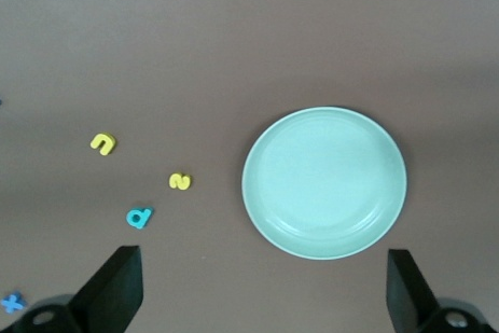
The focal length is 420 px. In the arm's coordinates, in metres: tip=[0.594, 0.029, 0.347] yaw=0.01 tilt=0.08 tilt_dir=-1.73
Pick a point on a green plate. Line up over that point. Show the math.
Green plate: pixel (324, 182)
Where the gripper would land: (287, 100)
Offset right in the image ≈ 0.046 m
Offset up in the image ≈ -0.105 m
Image right, in the arm's axes = (cos(yaw), sin(yaw)) = (cos(0.01), sin(0.01)) = (1.000, 0.010)
Image up, in the arm's axes = (-sin(yaw), cos(yaw)) = (-0.010, 1.000)
Move = offset right × image right + offset up × image up = 0.046 × (1.000, 0.010) + (-0.105) × (-0.010, 1.000) = (0.047, -0.105) m
New position = tip + move = (0.594, 0.029) + (0.047, -0.105) = (0.641, -0.076) m
Length of the move = √(0.047² + (-0.105)²) = 0.115 m
Lined up before moving (within 0.02 m)? 0.115 ≥ 0.02, so no
